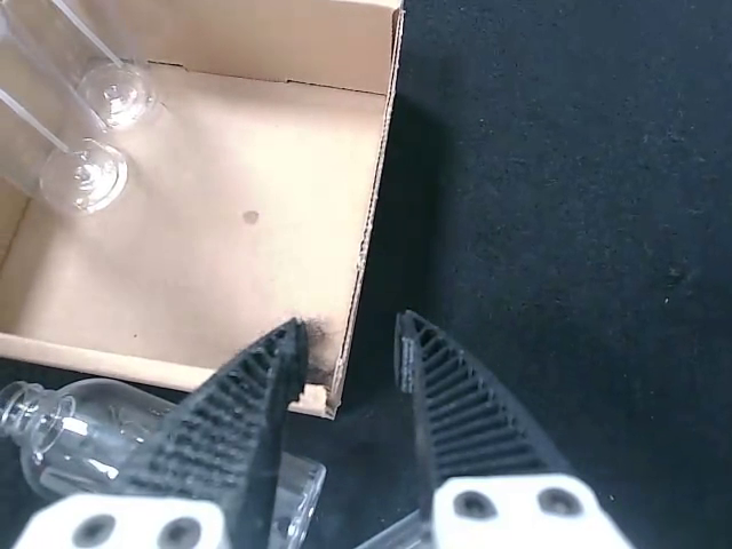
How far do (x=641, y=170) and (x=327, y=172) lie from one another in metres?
0.137

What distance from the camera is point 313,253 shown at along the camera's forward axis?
21.9 centimetres

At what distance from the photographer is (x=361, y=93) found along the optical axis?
24.4cm

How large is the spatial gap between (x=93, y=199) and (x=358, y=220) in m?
0.118

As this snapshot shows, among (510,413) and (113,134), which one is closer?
(510,413)

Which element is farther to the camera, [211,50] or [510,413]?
[211,50]

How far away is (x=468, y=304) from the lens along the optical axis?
0.691ft

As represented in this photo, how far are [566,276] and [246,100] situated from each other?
164 millimetres

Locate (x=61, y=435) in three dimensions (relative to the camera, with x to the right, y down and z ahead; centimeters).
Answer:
(-9.6, 5.4, 16.8)

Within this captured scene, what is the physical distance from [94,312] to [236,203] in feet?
0.240

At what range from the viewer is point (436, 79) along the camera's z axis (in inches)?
9.75

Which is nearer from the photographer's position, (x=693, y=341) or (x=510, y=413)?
(x=510, y=413)

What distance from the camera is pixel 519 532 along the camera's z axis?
77mm

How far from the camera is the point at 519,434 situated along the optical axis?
0.098 m

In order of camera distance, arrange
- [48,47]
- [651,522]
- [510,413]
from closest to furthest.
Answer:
[510,413] < [651,522] < [48,47]

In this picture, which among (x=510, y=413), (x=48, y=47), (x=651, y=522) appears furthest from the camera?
(x=48, y=47)

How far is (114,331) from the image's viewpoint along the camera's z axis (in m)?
0.211

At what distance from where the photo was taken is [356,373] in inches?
7.99

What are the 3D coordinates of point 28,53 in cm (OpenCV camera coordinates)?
(-13.7, -8.8, 21.4)

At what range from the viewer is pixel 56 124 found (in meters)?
0.238

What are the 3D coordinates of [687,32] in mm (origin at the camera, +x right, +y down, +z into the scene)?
(160, -114, 252)

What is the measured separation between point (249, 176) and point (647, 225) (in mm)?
172
